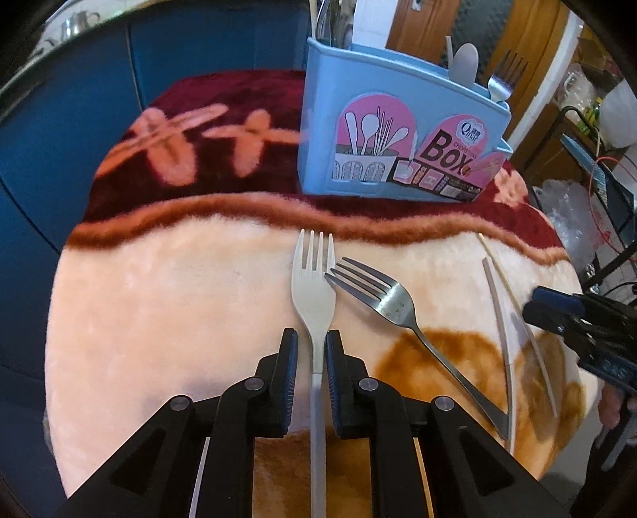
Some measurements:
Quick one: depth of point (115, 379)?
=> Approximately 0.097 m.
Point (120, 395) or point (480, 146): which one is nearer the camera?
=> Point (120, 395).
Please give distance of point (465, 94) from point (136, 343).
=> Approximately 0.245 m.
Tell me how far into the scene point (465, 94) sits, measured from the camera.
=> Approximately 0.100 m.
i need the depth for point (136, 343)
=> Approximately 0.109 m.
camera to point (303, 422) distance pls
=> Approximately 0.106 m.
